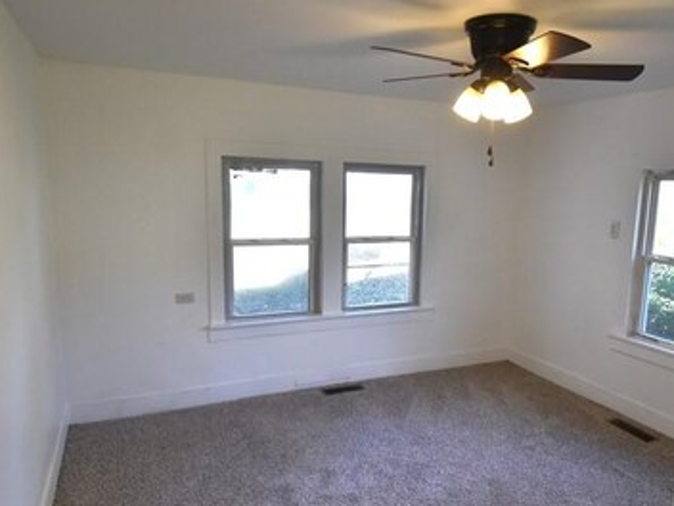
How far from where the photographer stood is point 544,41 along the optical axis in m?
1.97

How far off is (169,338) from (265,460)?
46.5 inches

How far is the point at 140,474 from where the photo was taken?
3.06 meters

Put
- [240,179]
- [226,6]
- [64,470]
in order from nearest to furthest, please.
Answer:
[226,6] < [64,470] < [240,179]

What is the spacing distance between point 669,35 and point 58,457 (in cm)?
382

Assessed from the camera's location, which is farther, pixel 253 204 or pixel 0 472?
pixel 253 204

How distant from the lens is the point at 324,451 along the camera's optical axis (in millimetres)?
3285

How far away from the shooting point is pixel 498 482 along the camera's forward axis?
114 inches

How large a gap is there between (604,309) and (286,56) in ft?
9.44

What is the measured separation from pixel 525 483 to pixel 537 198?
2.49 metres

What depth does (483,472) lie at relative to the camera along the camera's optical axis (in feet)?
9.83

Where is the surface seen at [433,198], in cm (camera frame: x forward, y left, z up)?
(442, -82, 45)

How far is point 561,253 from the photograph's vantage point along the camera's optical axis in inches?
167

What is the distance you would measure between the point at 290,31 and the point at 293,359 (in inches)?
98.2

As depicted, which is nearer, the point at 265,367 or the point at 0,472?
the point at 0,472

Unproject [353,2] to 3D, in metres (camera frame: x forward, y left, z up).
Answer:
(2.07, -0.07, 0.95)

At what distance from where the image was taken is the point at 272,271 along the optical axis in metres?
4.11

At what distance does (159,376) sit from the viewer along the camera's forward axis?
12.6 feet

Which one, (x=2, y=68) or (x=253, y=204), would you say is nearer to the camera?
(x=2, y=68)

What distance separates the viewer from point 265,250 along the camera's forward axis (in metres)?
4.05

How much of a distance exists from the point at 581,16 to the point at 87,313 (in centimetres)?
331

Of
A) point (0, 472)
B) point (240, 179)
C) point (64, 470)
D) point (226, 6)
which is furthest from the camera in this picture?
point (240, 179)

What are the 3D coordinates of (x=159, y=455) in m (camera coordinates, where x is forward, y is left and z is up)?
(3.27, 1.04, -1.21)
